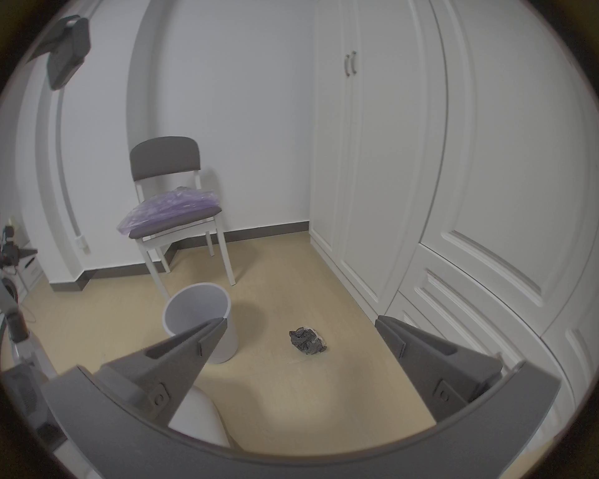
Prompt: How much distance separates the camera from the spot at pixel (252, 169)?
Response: Approx. 106.3 centimetres

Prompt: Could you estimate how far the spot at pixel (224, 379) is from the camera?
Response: Approx. 41.7 centimetres

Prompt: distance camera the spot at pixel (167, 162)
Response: Approx. 65.5 centimetres

